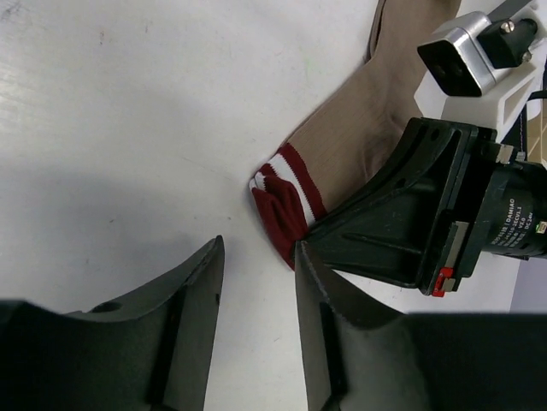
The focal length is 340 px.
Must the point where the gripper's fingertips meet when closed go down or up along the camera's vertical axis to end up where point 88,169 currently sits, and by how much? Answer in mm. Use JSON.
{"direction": "up", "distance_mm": 35}

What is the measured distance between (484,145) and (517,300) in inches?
26.05

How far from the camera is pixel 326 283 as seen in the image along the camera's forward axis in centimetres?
9.4

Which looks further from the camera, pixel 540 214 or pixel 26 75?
pixel 540 214

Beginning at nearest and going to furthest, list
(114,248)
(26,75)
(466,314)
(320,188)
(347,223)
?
1. (466,314)
2. (26,75)
3. (114,248)
4. (347,223)
5. (320,188)

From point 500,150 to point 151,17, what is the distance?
0.18 metres

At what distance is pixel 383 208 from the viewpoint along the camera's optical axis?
201 mm

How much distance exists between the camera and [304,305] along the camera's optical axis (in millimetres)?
104

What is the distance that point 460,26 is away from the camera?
7.10 inches

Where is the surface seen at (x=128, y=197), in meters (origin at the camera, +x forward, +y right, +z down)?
(0.158, -0.068, -0.005)

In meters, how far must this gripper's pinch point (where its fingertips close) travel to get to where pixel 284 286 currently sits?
0.09

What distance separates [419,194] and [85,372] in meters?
0.19

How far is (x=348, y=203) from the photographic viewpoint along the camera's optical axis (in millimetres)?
216

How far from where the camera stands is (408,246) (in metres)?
0.20

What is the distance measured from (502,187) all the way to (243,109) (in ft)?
0.48

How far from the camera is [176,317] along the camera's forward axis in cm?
7.8

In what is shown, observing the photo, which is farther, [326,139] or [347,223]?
[326,139]

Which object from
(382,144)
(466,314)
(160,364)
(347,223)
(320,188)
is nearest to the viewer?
(466,314)

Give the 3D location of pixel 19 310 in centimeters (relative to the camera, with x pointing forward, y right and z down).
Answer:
(3.5, -2.7, 1.1)

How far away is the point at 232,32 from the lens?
0.18 metres

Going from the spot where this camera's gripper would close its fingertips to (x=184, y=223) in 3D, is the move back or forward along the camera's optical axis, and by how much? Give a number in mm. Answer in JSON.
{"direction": "forward", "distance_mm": 29}

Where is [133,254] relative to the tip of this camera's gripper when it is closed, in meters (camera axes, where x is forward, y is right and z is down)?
(0.013, -0.062, 0.005)

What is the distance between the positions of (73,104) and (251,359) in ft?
0.60

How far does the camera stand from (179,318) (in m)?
0.08

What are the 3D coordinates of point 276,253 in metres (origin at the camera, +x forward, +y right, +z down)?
(0.225, 0.003, 0.031)

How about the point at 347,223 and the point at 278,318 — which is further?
the point at 278,318

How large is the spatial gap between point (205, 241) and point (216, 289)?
63 mm
